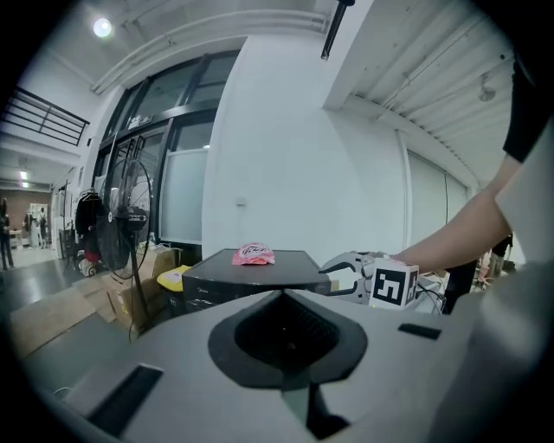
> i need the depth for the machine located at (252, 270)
0.547 m
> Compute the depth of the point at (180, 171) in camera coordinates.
1.448 m
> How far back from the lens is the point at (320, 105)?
1.145 m
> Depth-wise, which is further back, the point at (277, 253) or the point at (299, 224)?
the point at (299, 224)
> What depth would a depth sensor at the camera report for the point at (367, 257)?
0.234 m
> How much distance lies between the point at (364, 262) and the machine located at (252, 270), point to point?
0.448 m
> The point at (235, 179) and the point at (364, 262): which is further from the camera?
the point at (235, 179)
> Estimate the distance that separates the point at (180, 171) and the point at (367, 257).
2.074 m
